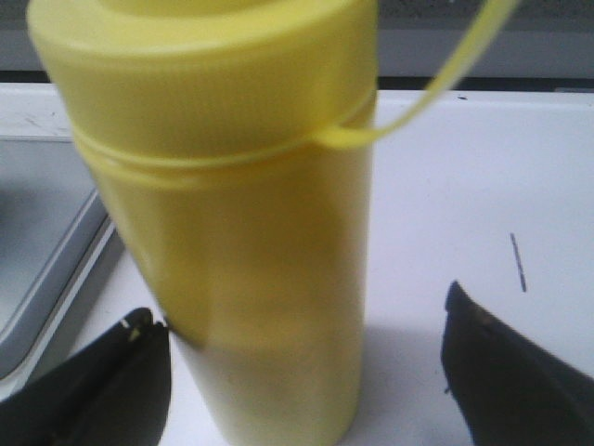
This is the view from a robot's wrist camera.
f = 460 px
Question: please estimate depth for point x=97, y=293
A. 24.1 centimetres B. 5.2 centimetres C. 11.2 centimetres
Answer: A. 24.1 centimetres

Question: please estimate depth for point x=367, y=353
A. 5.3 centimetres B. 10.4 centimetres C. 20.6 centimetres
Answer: C. 20.6 centimetres

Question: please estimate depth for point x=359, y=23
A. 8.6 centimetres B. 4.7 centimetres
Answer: A. 8.6 centimetres

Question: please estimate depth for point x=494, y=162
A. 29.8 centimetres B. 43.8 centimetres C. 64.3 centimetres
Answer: A. 29.8 centimetres

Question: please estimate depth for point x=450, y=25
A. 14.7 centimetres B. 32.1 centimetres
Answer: B. 32.1 centimetres

